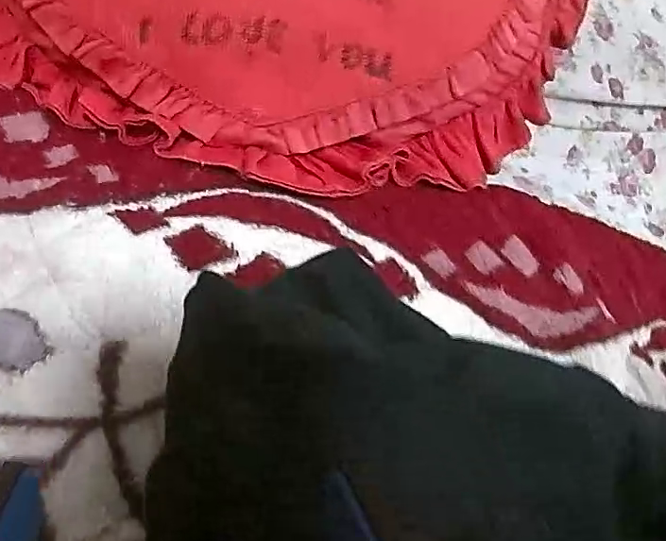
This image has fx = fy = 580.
- the spot at (609, 238) further from lens than the spot at (23, 220)
- yes
- From this vantage point, how far off is the spot at (508, 217)? Round it. Reply in plain English.
- In this image, the depth of the spot at (508, 217) is roughly 0.34 m.
- how far apart the spot at (508, 217) and the spot at (199, 167)
Round it. Reply in plain English.
- The distance separating the spot at (508, 217) and the spot at (199, 167) is roughly 0.18 m.
